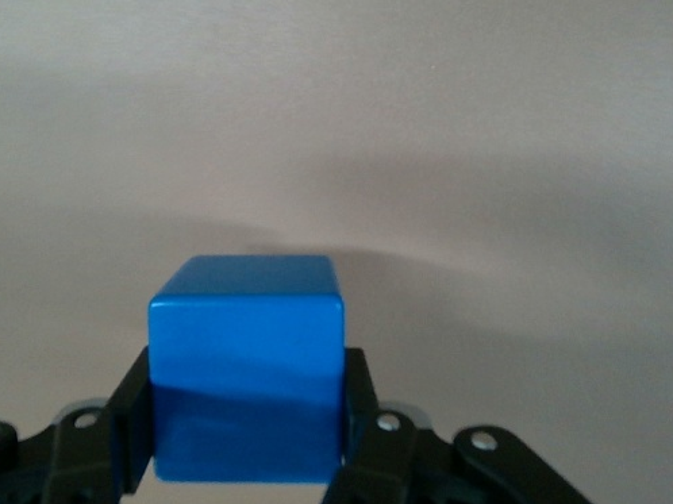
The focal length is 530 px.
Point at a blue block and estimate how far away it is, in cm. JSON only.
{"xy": [247, 329], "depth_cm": 12.6}
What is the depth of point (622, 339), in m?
0.207
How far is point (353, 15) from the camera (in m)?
0.201
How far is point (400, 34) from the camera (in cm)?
20.0
